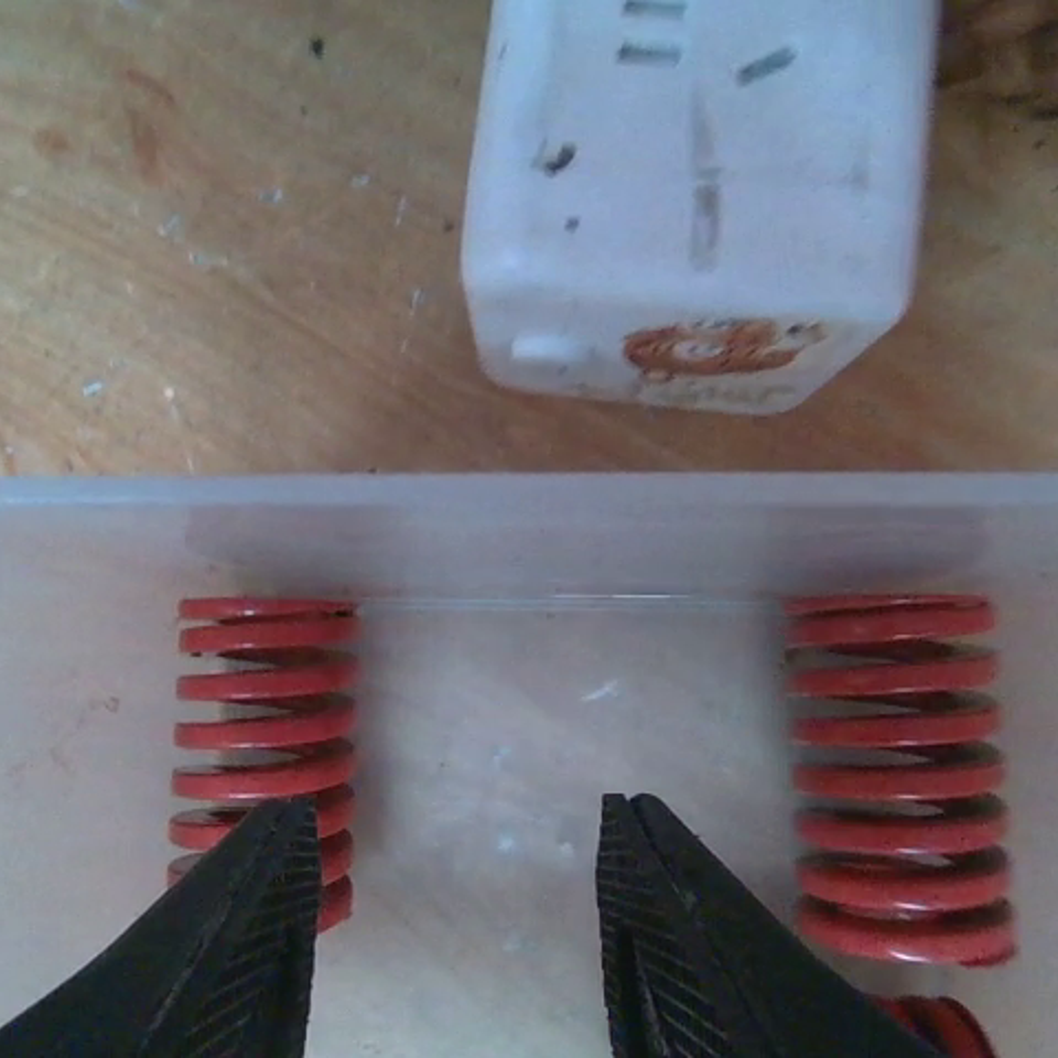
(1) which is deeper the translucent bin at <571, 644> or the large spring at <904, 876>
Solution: The translucent bin.
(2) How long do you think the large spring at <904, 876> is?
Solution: 5.0 centimeters.
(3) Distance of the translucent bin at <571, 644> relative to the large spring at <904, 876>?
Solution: 6.2 centimeters.
